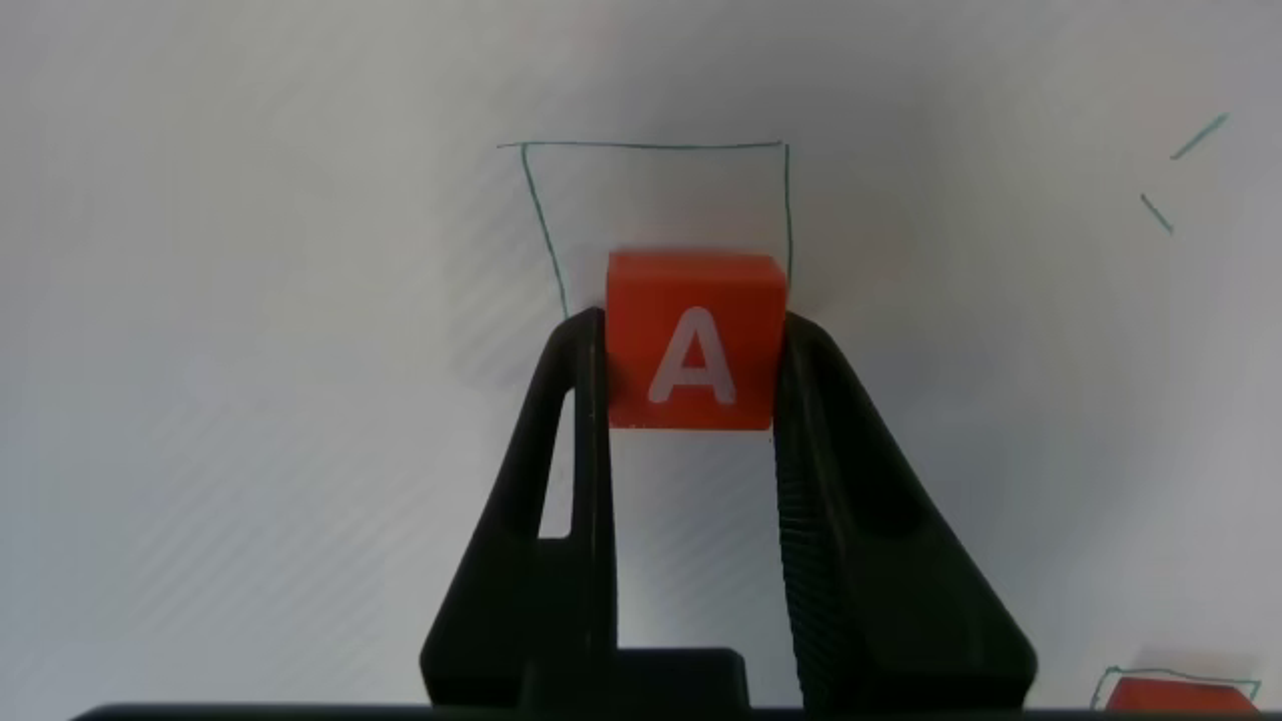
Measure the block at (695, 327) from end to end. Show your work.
Real size ≈ 3.1 cm
Endpoints: (693, 426), (697, 252)
Apparent size = √((697 − 693)² + (426 − 252)²) = 174 px
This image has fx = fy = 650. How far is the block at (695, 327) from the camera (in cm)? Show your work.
Depth = focal length × real size / apparent size = 650 × 3.1 / 174 = 11.6 cm
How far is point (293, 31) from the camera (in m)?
0.112
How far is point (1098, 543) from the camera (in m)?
0.148
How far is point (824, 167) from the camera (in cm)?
11.9
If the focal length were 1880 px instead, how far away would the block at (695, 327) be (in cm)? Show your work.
Depth = focal length × real size / apparent size = 1880 × 3.1 / 174 = 33.5 cm
